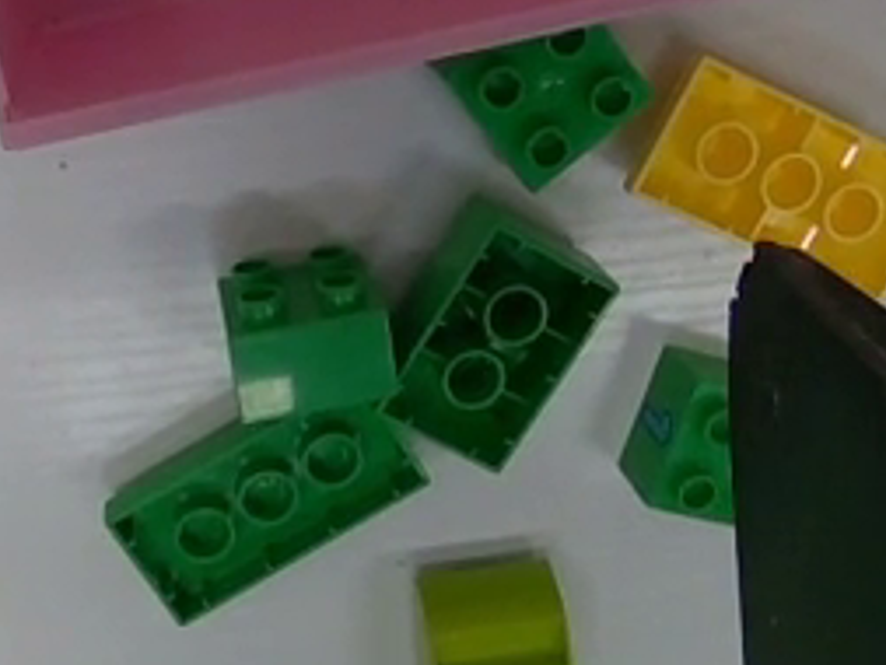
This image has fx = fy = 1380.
If the image were mirrored left-to-right, which side would the dark green lego at pixel column 551, row 96 be on relative to the yellow brick at pixel column 744, row 159, left or right? Answer in JSON.
=> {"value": "right"}
Someone behind the camera has a finger on the dark green lego at pixel column 551, row 96. Should I tell them to slide it left or right to reach the yellow brick at pixel column 744, row 159? Answer in JSON.
=> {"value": "right"}
